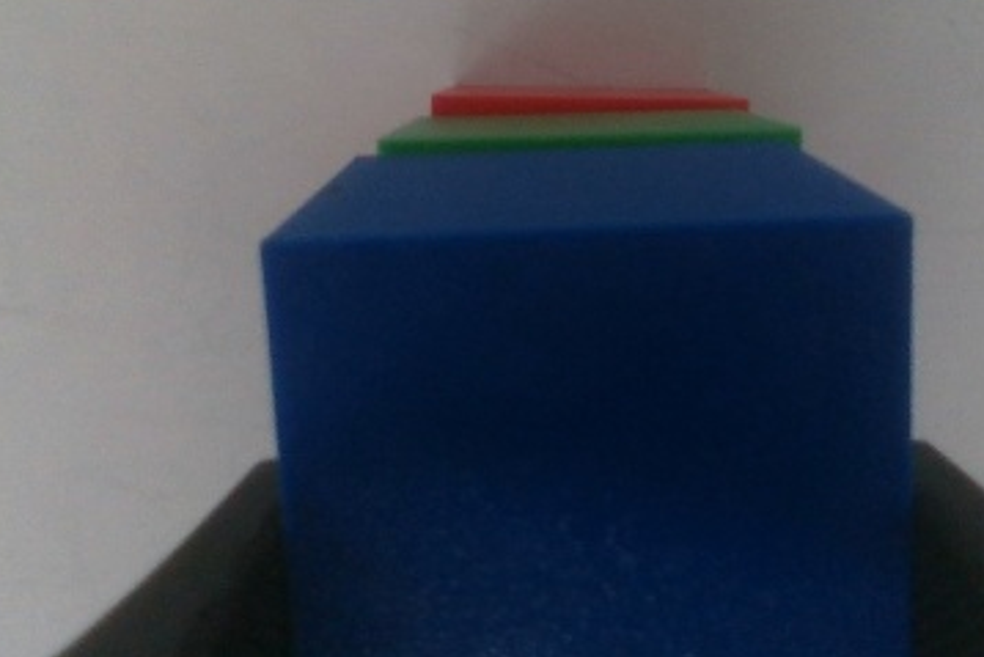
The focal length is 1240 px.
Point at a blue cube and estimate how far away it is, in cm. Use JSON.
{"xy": [586, 328], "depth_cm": 9.9}
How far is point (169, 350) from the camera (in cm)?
24.0
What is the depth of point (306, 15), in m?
0.234
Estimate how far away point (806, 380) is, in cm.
10.0
